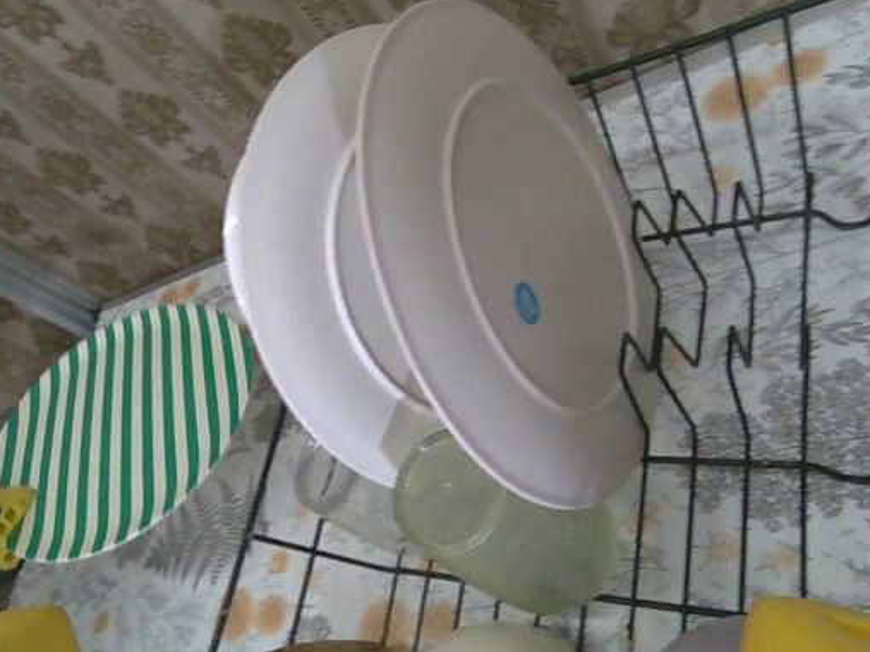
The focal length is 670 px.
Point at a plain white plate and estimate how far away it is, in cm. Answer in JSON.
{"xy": [296, 237], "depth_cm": 30.0}
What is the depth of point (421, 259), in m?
0.254
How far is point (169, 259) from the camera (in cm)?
83.5
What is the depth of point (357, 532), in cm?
39.7
